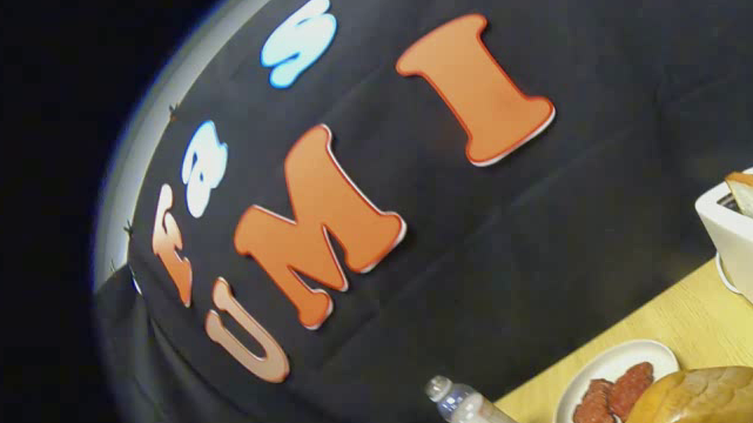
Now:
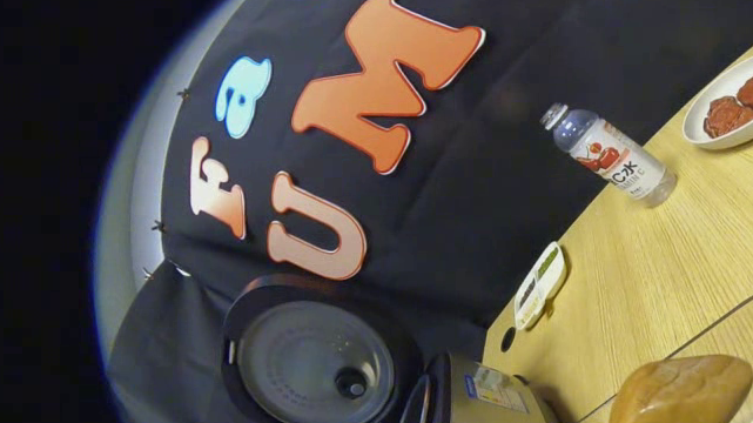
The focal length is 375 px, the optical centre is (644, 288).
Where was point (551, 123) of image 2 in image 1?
[437, 397]
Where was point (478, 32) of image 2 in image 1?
[399, 223]
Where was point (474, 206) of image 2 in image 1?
[382, 376]
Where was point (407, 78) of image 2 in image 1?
[332, 248]
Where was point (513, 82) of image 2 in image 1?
[427, 286]
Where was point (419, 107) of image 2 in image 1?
[341, 283]
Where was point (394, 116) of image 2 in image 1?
[319, 281]
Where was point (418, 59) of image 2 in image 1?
[343, 233]
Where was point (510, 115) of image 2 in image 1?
[420, 315]
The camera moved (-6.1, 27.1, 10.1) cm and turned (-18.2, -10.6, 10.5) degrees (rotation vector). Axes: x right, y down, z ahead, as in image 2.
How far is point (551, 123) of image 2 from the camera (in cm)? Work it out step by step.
Same point in image 1: (437, 397)
Lens distortion: too large to triangulate
Estimated depth ≈ 39.1 cm
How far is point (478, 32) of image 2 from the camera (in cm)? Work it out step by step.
Same point in image 1: (399, 223)
Lens distortion: too large to triangulate
Estimated depth ≈ 45.0 cm
